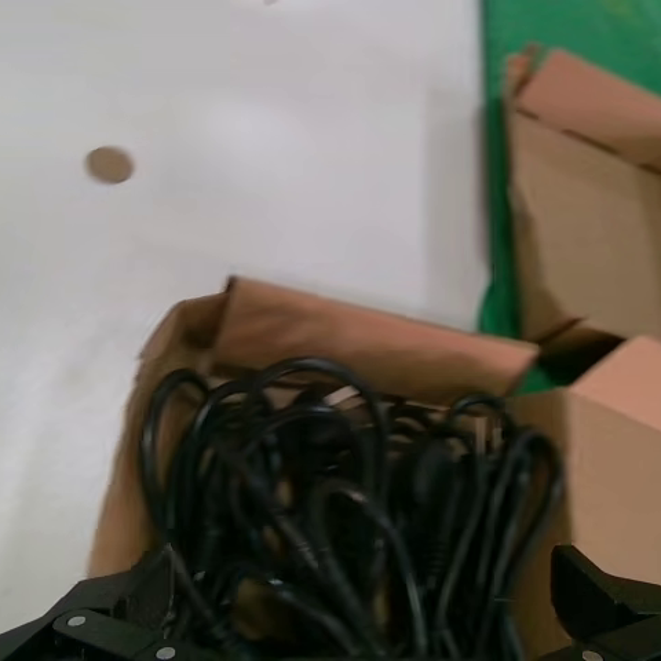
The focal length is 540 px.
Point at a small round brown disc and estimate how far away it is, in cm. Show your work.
Pixel: (109, 165)
Edge pixels: (84, 165), (134, 165)
Size in pixels = 134 − 84 = 50 px
True size ≈ 2.8 cm
Distance from the camera = focal length × true size / size in pixels = 540 × 2.8 / 50 = 30.2 cm
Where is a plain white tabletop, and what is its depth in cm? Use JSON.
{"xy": [152, 207], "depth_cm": 31.8}
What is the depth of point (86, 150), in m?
0.318
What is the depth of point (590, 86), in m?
0.434
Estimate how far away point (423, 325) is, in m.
0.279
